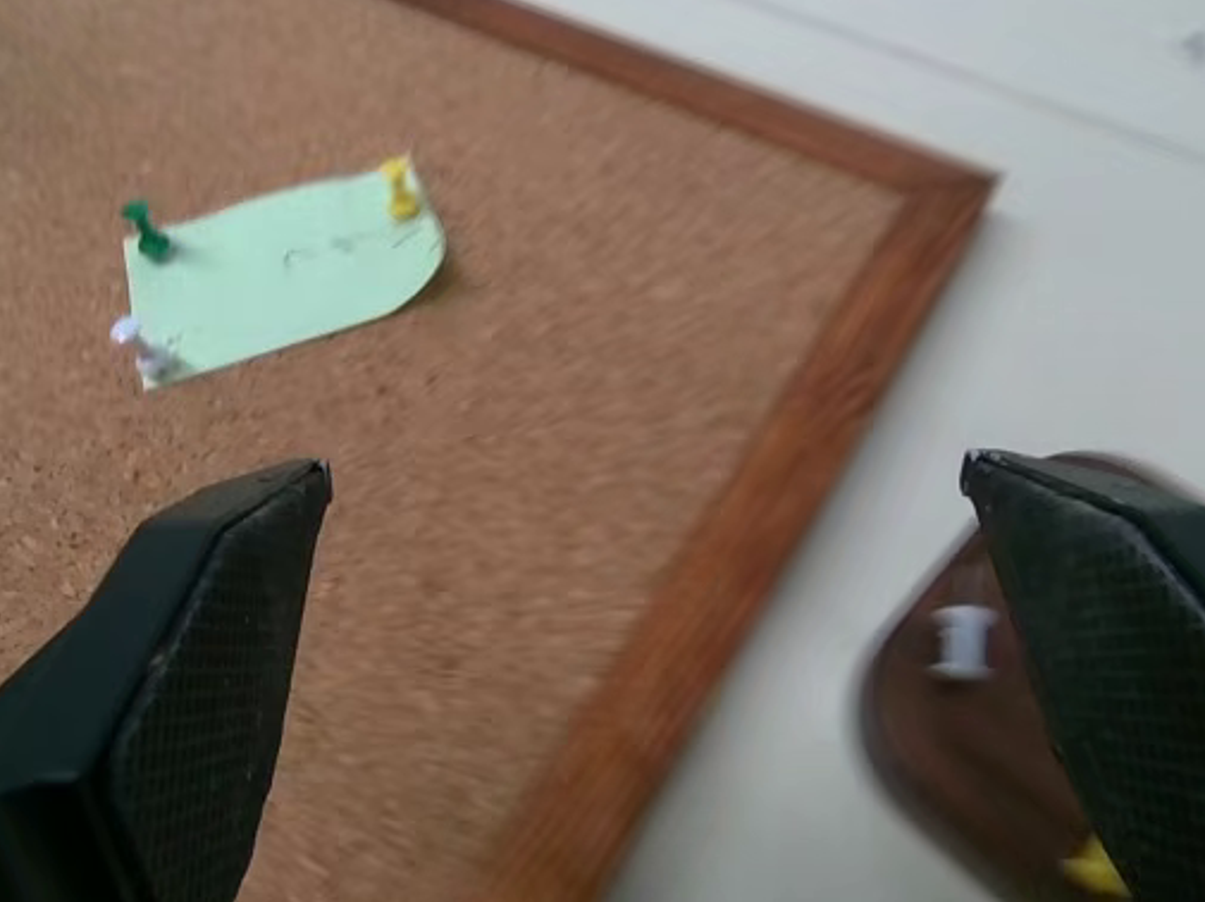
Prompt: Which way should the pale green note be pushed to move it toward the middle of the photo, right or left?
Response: Right.

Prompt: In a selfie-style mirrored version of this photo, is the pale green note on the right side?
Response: Yes.

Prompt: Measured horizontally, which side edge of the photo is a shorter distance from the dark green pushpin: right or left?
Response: Left.

